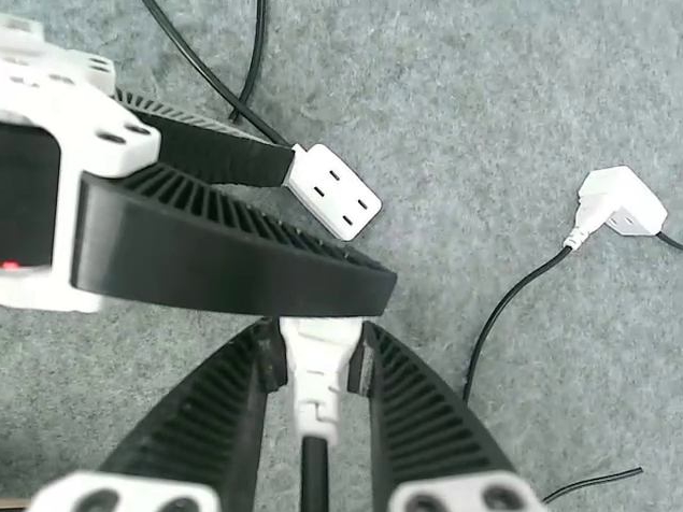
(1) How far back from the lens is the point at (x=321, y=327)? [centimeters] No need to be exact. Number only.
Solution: 12
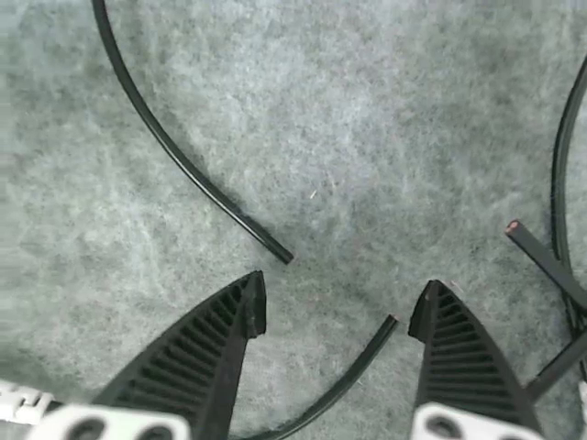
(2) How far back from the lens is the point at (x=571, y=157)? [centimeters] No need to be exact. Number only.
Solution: 14
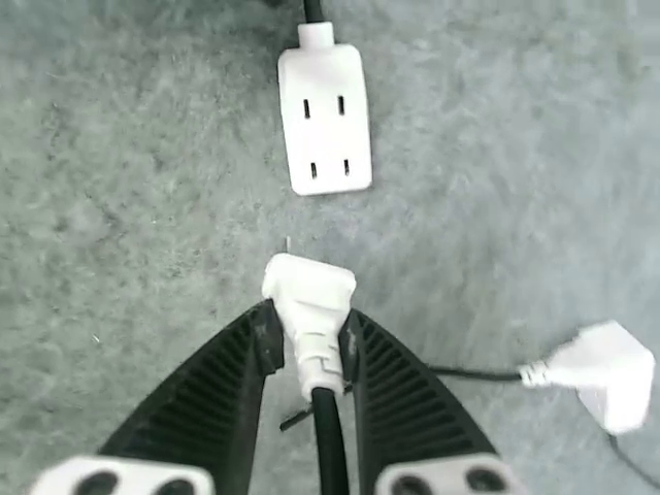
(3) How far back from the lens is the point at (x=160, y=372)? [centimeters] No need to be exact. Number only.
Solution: 22
